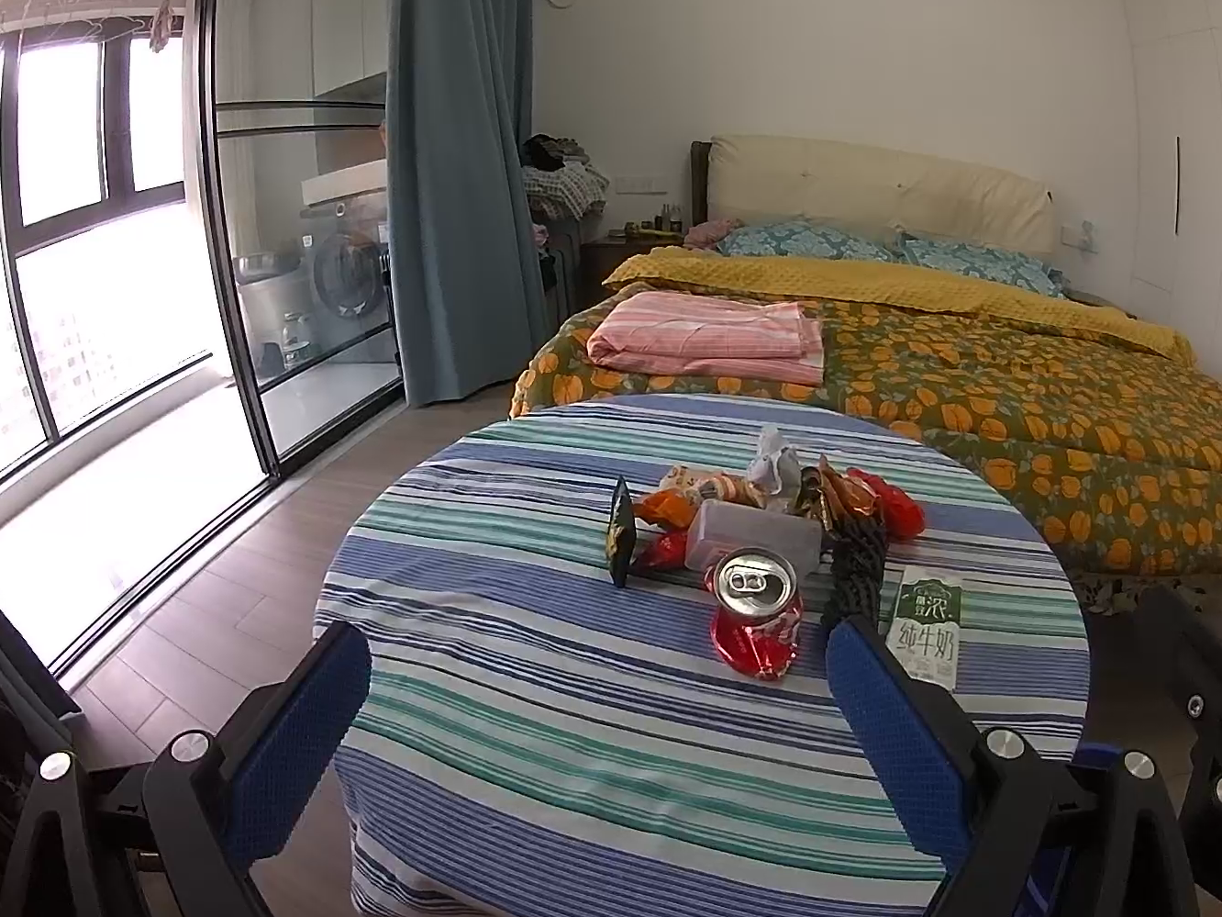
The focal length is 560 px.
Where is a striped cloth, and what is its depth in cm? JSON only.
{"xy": [658, 329], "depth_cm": 81.2}
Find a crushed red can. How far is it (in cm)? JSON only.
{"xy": [755, 587], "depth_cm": 34.0}
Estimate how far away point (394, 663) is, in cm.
35.4
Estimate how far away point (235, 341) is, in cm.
135.2
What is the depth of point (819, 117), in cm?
202.2
